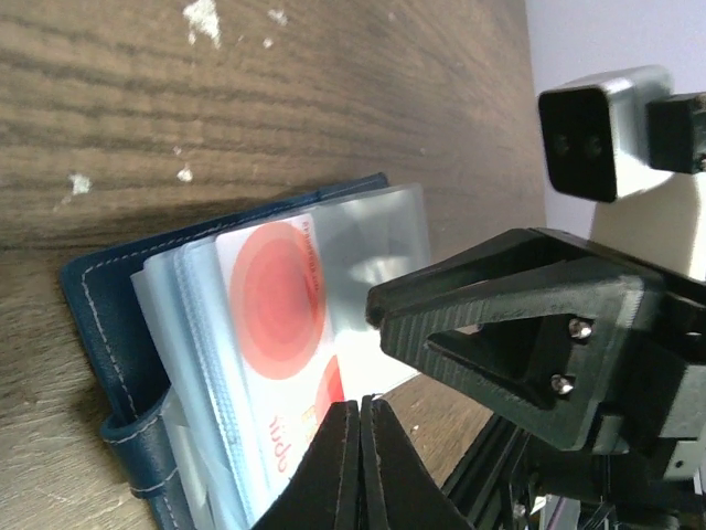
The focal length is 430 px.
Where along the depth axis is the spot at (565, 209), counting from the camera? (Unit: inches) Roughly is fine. Roughly 27 in from the viewpoint.
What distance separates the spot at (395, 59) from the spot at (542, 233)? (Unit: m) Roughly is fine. roughly 0.16 m
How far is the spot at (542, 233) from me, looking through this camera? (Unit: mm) The camera is 177 mm from the spot at (542, 233).
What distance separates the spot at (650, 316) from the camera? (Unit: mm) Close to 137 mm.
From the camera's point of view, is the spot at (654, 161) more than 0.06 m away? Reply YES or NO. YES.
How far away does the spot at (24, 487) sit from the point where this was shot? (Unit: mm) It's about 99 mm away.
